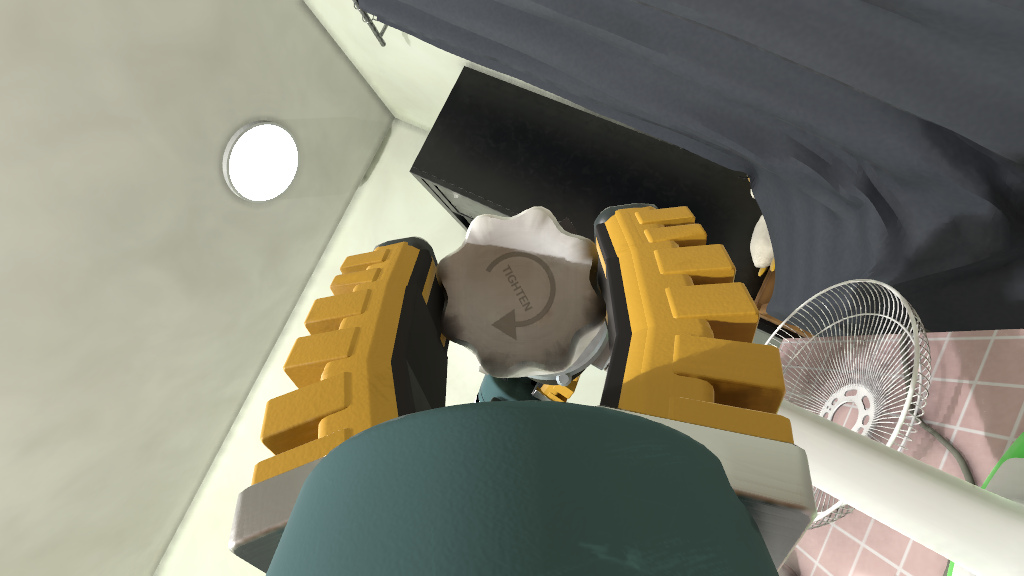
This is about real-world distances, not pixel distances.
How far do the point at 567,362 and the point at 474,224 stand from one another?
0.157ft

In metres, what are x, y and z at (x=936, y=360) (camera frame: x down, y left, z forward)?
(0.079, -0.463, 0.439)

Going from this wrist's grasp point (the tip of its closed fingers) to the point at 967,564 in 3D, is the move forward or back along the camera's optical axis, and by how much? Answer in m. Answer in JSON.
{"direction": "forward", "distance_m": 0.125}

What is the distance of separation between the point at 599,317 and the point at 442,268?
47mm

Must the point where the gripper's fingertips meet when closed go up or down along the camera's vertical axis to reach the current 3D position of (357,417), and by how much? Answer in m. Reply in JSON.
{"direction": "down", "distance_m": 0.023}

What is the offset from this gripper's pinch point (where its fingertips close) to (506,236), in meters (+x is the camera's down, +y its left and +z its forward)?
(-0.015, 0.003, -0.001)

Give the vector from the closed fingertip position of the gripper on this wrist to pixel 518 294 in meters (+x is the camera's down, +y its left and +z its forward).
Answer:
(0.002, 0.000, -0.004)

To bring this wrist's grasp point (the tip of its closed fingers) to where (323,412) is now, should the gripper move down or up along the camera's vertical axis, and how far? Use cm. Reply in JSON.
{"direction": "down", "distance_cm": 2.3}

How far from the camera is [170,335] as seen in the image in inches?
64.14

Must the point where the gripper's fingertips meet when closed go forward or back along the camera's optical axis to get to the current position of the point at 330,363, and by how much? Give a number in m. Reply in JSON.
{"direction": "back", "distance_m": 0.036}

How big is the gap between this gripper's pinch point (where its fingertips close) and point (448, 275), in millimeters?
21

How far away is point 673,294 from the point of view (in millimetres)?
79

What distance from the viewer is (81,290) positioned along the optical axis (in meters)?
1.277

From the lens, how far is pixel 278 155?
165.5 cm

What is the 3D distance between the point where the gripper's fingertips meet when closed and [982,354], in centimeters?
53.9

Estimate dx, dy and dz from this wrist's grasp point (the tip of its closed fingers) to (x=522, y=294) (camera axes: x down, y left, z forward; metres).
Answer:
(0.002, -0.001, -0.004)

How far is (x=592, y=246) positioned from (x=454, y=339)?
0.155 ft

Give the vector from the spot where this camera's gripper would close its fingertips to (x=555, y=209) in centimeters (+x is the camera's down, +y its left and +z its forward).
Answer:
(-25.1, -13.8, 117.2)

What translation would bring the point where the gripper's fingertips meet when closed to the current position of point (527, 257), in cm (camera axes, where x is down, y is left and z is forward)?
(-0.8, -0.3, -0.3)

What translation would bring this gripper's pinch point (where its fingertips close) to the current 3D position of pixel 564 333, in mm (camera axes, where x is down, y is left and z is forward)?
(13, -13, -8)
